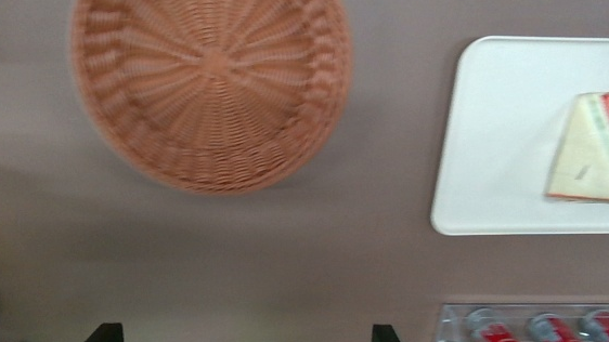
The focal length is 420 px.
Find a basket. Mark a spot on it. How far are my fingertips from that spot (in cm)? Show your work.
Where the fingertips would meet: at (251, 330), depth ≈ 16.3 cm
Basket: at (212, 49), depth ≈ 47.8 cm
Forward = object depth − fingertip depth = 47.8 − 16.3 = 31.5 cm
Right of the fingertips ≈ -6.7 cm
Down from the fingertips ≈ -22.0 cm
Total distance = √(forward² + right² + down²) = √(31.5² + (-6.7)² + (-22.0)²) = 39.0 cm
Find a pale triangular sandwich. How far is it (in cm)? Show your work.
Pixel: (588, 171)
Edges: (586, 94), (586, 199)
Apparent size = 199 − 94 = 105 px
Physical size ≈ 13.3 cm
Distance = focal length × physical size ÷ apparent size = 420 × 13.3 ÷ 105 = 53.2 cm
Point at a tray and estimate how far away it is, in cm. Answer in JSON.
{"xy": [519, 84], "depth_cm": 52.1}
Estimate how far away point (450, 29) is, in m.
0.492
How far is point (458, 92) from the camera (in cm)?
52.0
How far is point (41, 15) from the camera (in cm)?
46.5
